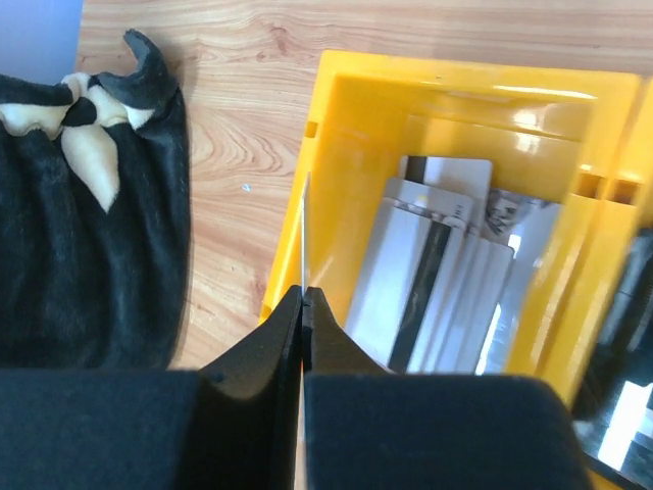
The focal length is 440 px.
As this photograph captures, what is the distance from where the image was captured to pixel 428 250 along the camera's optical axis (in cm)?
22.9

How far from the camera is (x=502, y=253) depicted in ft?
0.700

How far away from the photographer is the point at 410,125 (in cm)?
24.1

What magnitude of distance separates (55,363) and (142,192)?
0.140 metres

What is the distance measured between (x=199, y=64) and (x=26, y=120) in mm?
133

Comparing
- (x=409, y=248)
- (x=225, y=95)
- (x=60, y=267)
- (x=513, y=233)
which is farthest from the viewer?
(x=225, y=95)

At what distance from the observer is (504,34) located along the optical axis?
0.727 ft

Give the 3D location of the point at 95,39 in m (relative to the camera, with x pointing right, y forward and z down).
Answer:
(-0.234, 0.439, -0.209)

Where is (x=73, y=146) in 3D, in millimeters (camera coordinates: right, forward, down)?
(-190, 328, -74)

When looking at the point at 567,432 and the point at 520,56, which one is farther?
the point at 520,56

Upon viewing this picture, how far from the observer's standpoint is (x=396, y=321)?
241 mm

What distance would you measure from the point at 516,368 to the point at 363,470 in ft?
0.450

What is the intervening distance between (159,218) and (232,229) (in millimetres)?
60

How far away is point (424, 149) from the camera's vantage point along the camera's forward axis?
242mm

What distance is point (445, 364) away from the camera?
22.7cm

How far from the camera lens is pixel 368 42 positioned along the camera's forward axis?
0.870 feet

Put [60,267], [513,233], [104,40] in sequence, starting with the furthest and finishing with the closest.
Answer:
[104,40] → [60,267] → [513,233]

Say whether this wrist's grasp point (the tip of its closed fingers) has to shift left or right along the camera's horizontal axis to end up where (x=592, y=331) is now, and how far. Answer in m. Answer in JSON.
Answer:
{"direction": "right", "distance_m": 0.088}

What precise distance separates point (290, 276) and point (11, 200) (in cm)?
21.2

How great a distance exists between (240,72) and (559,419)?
0.336 m

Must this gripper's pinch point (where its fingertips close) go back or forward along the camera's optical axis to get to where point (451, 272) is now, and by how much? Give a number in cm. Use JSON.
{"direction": "forward", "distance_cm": 7.3}

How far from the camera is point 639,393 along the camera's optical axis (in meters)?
0.177

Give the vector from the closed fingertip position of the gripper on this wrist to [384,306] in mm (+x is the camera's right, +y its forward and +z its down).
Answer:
(39, 96, 16)

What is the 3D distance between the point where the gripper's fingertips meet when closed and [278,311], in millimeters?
31

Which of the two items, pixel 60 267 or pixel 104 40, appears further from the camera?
pixel 104 40

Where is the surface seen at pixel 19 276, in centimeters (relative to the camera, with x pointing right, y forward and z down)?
(-20.3, 28.7, 2.1)

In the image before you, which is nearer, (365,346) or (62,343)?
(365,346)
